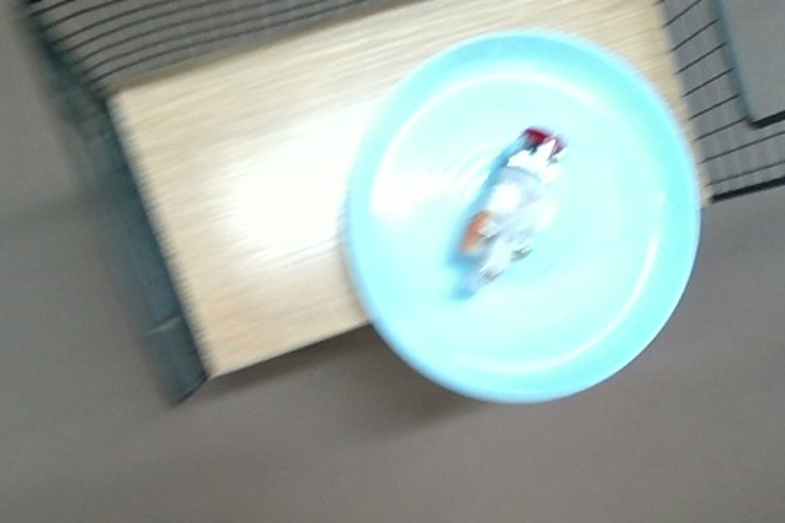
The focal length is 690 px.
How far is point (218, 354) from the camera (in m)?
0.353
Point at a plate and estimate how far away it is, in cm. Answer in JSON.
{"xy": [577, 308], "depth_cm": 37.4}
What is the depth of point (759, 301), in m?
0.566
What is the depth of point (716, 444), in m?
0.572
